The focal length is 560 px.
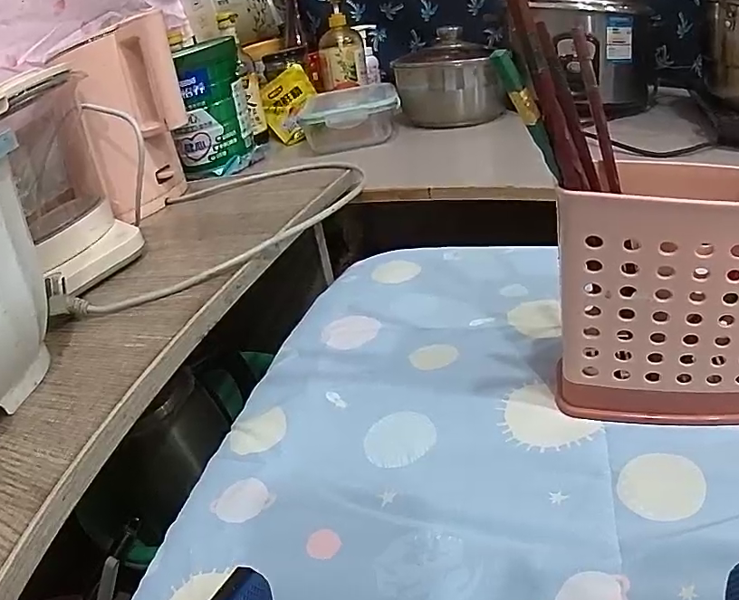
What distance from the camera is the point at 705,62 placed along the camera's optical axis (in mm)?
681

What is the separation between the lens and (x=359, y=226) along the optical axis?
0.73 metres

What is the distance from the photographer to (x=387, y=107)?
760mm

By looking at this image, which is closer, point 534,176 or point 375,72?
point 534,176

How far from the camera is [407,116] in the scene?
860 mm

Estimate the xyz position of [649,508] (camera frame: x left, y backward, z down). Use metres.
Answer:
(-0.143, -0.246, 0.106)

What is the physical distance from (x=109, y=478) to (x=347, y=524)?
36.9 centimetres

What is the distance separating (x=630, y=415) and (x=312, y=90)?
2.709 ft

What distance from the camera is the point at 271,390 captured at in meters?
0.41

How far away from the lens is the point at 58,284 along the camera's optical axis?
1.458ft

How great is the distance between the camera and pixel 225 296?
42.5 centimetres

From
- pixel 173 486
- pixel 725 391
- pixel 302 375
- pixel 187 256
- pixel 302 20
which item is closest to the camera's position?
pixel 725 391

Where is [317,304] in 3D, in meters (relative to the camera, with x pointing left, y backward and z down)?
(0.048, -0.511, 0.003)

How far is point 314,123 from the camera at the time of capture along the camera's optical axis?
77.0 cm

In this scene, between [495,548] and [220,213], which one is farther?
[220,213]

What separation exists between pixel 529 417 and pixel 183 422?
37.0cm

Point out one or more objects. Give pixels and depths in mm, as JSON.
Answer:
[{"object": "wooden counter", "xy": [67, 395], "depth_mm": 349}, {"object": "pink perforated utensil holder", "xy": [705, 304], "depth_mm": 254}, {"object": "light blue planet-print cloth", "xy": [456, 503], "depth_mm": 282}]

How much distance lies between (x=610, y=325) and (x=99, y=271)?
17.56 inches
